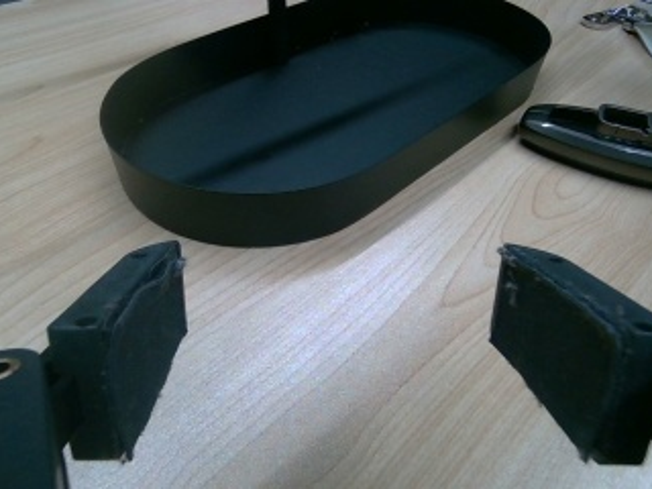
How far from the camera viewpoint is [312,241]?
0.194 m

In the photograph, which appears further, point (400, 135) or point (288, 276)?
point (400, 135)

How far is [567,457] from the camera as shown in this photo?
138mm

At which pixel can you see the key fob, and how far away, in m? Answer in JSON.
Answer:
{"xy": [626, 145], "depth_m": 0.229}

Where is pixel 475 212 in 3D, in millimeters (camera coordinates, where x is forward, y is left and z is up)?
(213, -70, 15)

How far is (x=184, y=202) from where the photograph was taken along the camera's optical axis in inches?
6.90

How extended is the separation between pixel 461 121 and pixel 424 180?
0.113 ft

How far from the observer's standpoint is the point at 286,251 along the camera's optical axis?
18.9 cm

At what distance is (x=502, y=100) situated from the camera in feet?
0.837

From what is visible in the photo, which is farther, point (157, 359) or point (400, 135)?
point (400, 135)

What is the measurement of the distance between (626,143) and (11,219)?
0.298 metres

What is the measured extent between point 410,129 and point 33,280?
0.204 meters

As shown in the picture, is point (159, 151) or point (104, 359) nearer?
point (104, 359)

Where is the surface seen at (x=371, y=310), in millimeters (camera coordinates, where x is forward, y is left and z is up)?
(171, -17, -25)

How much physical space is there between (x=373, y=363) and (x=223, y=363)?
0.172 ft

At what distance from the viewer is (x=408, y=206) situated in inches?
8.40

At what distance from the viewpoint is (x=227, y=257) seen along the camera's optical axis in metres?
0.185

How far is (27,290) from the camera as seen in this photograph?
0.167 m
